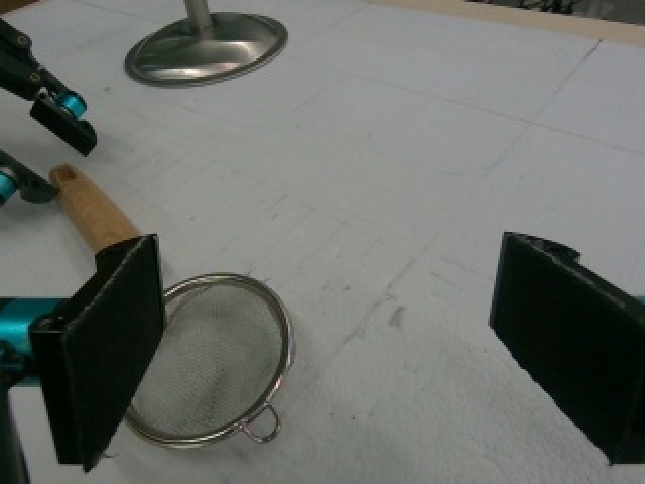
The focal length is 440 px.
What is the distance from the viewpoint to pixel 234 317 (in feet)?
0.604

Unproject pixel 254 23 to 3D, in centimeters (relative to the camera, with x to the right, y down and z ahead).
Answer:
(-6.2, -20.1, 39.7)

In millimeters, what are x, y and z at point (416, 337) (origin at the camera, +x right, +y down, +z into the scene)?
(36, 37, 174)

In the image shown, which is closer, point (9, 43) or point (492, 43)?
point (9, 43)

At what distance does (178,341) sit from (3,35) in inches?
7.94

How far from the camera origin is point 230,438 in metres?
0.149

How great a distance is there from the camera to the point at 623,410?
7.3cm

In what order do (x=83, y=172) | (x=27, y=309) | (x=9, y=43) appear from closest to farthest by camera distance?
(x=27, y=309), (x=9, y=43), (x=83, y=172)

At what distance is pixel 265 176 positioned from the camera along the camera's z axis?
0.251 meters

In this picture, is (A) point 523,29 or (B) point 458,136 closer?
(B) point 458,136

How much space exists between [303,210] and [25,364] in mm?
171

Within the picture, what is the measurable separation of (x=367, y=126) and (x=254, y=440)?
0.200 meters

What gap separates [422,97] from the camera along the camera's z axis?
29.8 centimetres

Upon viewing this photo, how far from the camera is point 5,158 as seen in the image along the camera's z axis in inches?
8.41

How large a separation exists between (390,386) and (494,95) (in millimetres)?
216

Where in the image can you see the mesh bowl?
(208, 357)

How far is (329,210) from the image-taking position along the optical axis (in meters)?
0.226

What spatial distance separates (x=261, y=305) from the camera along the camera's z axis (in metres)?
0.188
